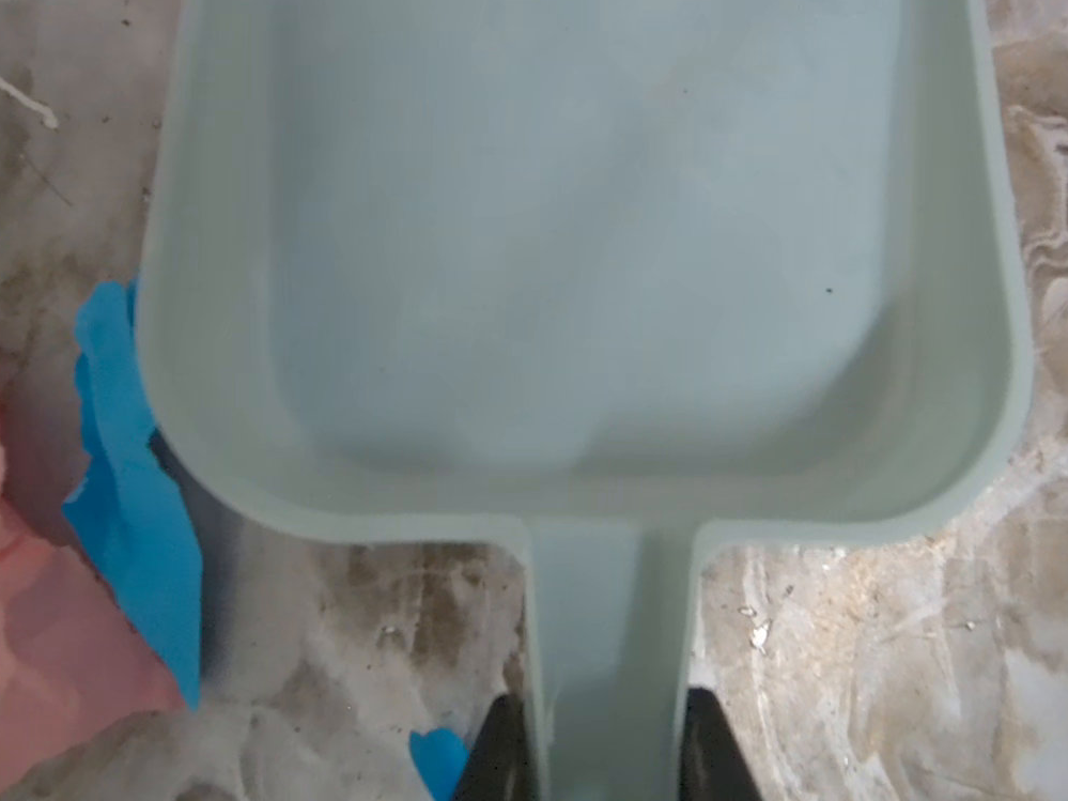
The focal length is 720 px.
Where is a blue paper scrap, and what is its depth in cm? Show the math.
Pixel: (127, 512)
Endpoints: (78, 314), (165, 663)
Apparent size = √((165 - 78)² + (663 - 314)²) = 360 px
Actual size ≈ 6.4 cm
Depth = focal length × actual size / apparent size = 720 × 6.4 / 360 = 12.8 cm
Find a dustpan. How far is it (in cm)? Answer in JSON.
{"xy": [583, 289], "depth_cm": 12.3}
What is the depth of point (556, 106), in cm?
12.6
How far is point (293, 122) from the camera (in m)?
0.121
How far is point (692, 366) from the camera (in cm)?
12.4
